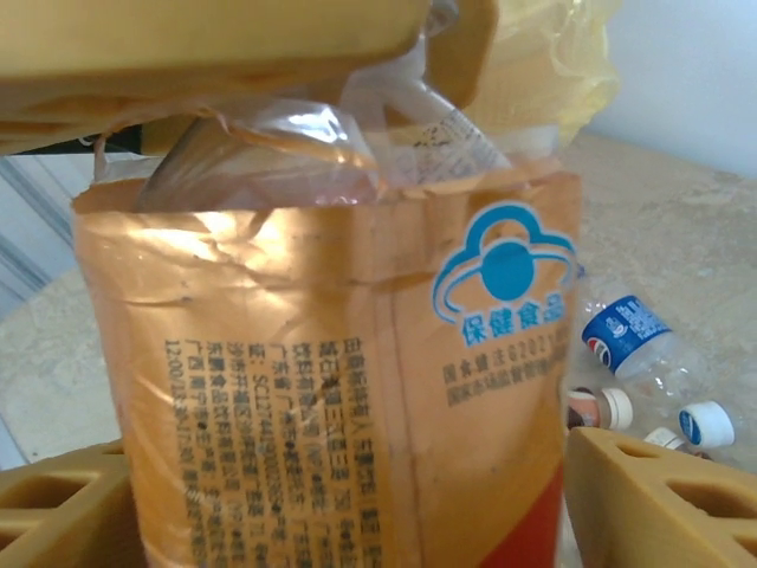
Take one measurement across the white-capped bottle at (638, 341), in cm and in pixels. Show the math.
Actual size ≈ 5.5 cm
Edge pixels: (605, 366), (664, 323)
Size in the image = √((664 - 605)² + (366 - 323)²) = 73 px
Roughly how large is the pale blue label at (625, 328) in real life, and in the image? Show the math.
Actual size ≈ 5.3 cm
Edge pixels: (595, 354), (648, 310)
Size in the image = √((648 - 595)² + (354 - 310)²) = 69 px
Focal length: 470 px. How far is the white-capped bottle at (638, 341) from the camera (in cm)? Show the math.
Distance from the camera = focal length × actual size / size in the image = 470 × 5.5 / 73 = 35.4 cm
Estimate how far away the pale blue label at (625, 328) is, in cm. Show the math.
Distance from the camera = focal length × actual size / size in the image = 470 × 5.3 / 69 = 36.1 cm
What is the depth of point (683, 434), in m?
0.338
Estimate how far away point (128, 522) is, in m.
0.071
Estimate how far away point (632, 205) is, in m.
0.518
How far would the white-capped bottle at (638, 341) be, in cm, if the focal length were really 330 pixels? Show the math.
Distance from the camera = focal length × actual size / size in the image = 330 × 5.5 / 73 = 24.9 cm
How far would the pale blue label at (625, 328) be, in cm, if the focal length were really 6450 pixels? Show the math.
Distance from the camera = focal length × actual size / size in the image = 6450 × 5.3 / 69 = 495.4 cm
